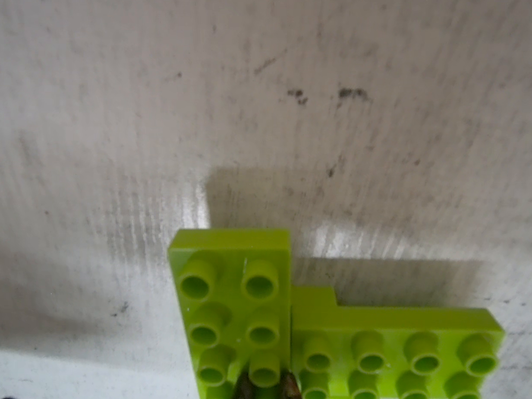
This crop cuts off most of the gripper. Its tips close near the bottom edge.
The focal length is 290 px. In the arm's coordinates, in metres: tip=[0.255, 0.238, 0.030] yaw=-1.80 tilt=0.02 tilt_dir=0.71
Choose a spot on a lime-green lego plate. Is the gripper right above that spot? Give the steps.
Lime-green lego plate: at (229, 267)
Spot straight below the gripper: (268, 393)
Error right in the image ≈ -0.011 m
Error up in the image ≈ 0.046 m
Image right, in the arm's axes = (cos(yaw), sin(yaw)) = (cos(-1.80), sin(-1.80)) = (-0.227, -0.974)
Image up, in the arm's axes = (-sin(yaw), cos(yaw)) = (0.974, -0.227)
Move = error right · image right + error up · image up = -0.011 · (-0.227, -0.974) + 0.046 · (0.974, -0.227) = (0.047, 0.000) m
Target = tip + move = (0.255, 0.238) + (0.047, 0.000) = (0.302, 0.238) m
Distance to move = √(0.047² + 0.000²) = 0.047 m
Lined up (within 0.02 m)? 0.047 ≥ 0.02, so no
